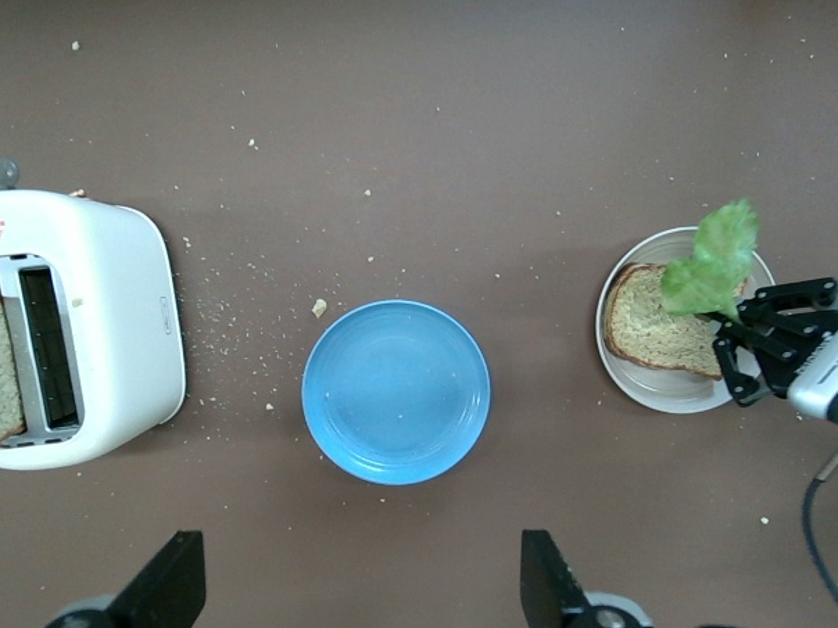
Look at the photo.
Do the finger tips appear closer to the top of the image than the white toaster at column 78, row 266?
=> No.
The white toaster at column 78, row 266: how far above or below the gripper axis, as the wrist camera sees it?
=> Up by 96 mm.
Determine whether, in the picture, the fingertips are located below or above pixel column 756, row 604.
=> Above.
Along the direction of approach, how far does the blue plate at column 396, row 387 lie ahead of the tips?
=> 419 mm.
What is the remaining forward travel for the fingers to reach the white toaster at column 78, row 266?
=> 255 mm.
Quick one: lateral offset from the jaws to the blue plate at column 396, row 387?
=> Right by 7 mm.
